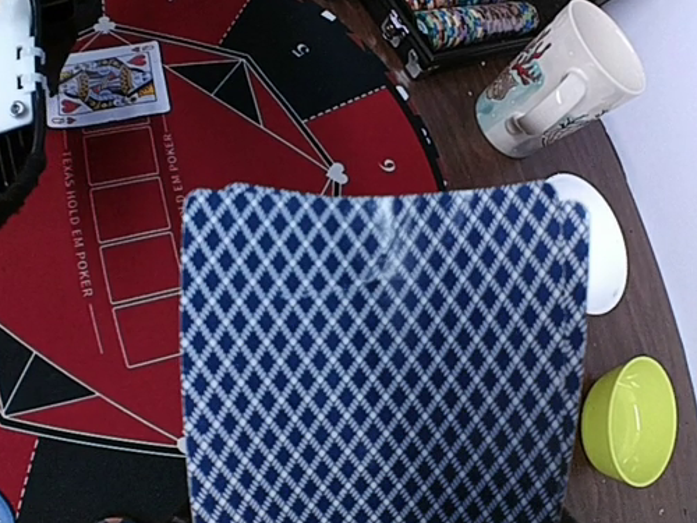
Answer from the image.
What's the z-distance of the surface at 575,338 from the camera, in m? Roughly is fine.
Approximately 0.06 m.

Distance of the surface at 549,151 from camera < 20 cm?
No.

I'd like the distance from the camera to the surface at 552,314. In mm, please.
Approximately 64 mm.

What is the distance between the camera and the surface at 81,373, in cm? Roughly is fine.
Approximately 23 cm.

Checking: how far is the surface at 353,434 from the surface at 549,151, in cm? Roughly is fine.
Approximately 45 cm.

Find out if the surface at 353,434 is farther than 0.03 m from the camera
Yes.

